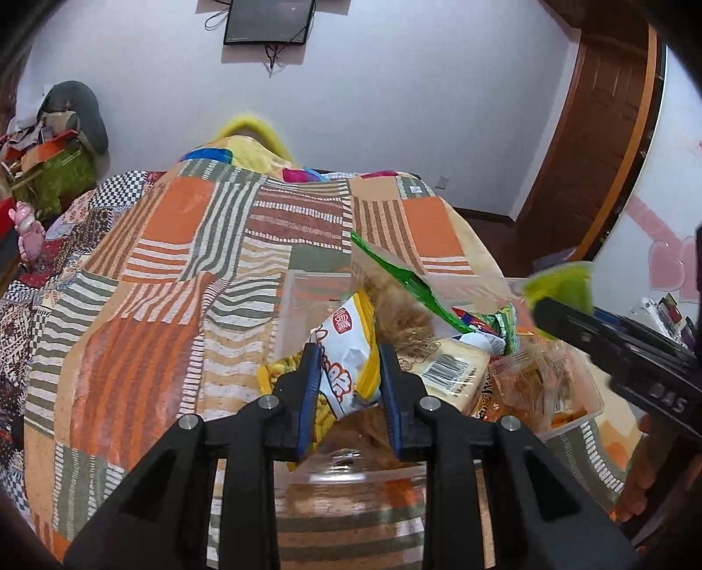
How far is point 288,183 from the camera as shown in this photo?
2.031 ft

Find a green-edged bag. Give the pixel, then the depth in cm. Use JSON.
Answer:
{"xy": [395, 272], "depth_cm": 13.6}

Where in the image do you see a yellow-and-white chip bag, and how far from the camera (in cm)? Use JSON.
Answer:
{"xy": [347, 351], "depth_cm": 12.3}

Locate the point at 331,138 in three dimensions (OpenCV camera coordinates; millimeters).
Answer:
(-115, -794, 1325)

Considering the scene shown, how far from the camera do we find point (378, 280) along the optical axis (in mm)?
141

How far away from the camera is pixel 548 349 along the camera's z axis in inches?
6.16

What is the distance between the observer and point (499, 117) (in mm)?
1376

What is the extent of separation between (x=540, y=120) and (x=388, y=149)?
1317mm

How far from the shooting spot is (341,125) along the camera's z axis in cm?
128.2

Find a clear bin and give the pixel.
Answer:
(588, 395)

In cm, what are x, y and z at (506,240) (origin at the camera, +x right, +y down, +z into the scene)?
(121.1, -33.9, 184.8)

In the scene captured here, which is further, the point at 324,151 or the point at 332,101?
the point at 324,151

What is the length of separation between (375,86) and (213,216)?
122.0 cm

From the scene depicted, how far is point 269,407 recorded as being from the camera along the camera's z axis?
0.08 metres

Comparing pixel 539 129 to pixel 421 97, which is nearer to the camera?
pixel 421 97

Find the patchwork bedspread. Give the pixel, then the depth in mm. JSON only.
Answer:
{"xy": [176, 263], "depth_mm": 386}

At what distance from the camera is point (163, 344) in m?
0.23

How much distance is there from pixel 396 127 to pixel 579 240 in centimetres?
144.7

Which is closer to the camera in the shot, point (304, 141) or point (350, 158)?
point (304, 141)

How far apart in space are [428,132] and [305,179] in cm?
114.7

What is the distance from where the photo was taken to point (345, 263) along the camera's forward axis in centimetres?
45.0
